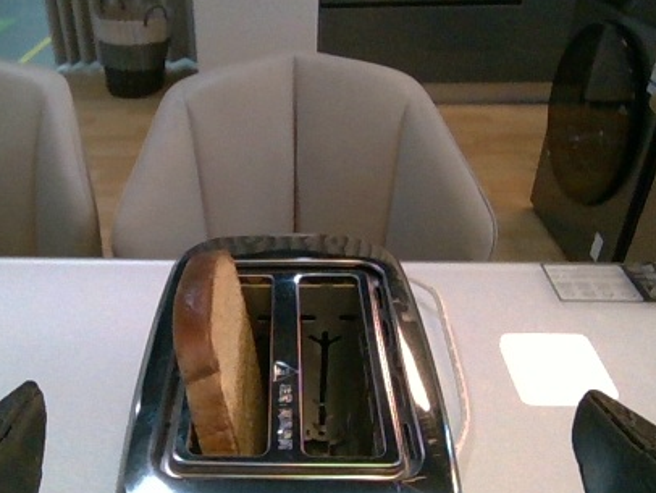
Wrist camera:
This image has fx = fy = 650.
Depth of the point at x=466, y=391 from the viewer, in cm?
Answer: It's about 58.7 cm away.
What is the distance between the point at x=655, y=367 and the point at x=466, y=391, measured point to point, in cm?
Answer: 19.6 cm or so.
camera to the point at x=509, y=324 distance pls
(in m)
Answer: Approximately 0.682 m.
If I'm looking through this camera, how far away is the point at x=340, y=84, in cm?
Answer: Roughly 89.3 cm.
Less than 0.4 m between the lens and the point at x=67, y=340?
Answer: no
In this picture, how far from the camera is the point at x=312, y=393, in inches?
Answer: 17.8 in.
